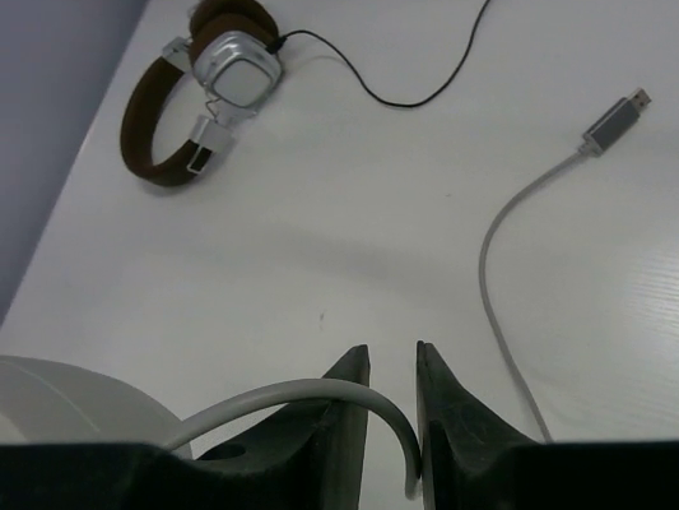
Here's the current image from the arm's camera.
Turning the image 90 degrees counterclockwise, in which half would the headphones land, bottom or top?
=> bottom
For someone facing the lens head-on, which arm, right or left, would have to reach across their body to touch the ear cup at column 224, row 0?
=> left
